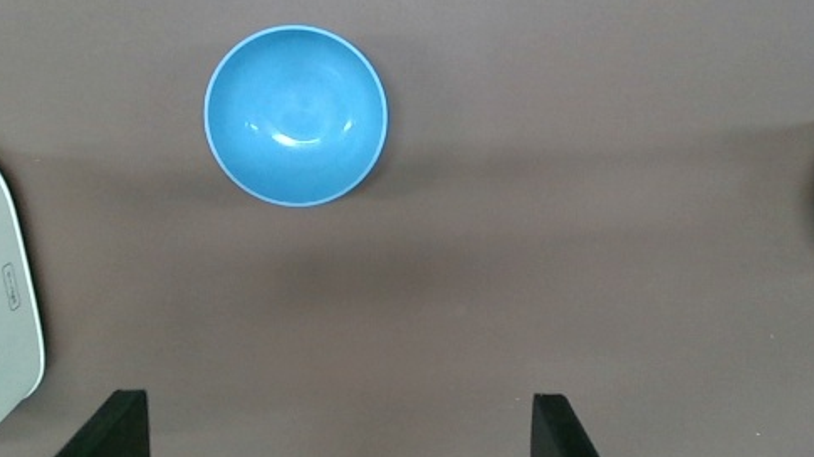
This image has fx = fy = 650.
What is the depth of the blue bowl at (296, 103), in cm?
47.8
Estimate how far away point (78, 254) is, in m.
0.550
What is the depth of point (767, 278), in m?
0.566
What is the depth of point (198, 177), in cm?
53.9
